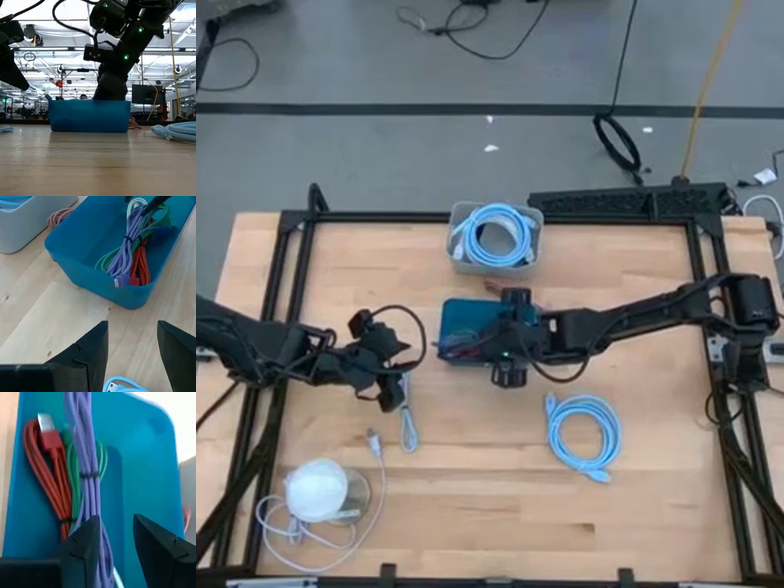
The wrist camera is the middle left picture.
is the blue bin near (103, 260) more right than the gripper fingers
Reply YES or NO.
NO
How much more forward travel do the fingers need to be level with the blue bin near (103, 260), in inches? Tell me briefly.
The approach depth from the fingertips to the blue bin near (103, 260) is about 5.8 in.
